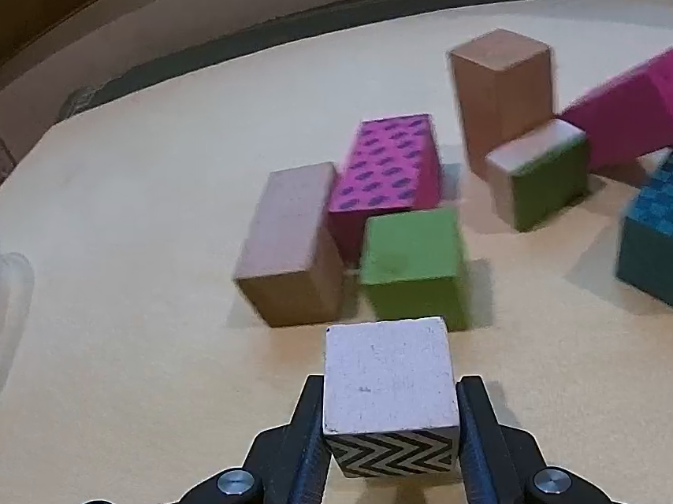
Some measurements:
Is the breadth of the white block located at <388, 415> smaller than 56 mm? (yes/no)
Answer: yes
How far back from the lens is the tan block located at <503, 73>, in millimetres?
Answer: approx. 158 mm
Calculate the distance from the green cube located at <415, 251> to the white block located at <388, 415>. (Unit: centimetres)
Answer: approx. 6.2 cm
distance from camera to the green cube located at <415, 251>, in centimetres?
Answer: approx. 14.8 cm
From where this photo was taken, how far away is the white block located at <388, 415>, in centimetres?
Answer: approx. 9.8 cm
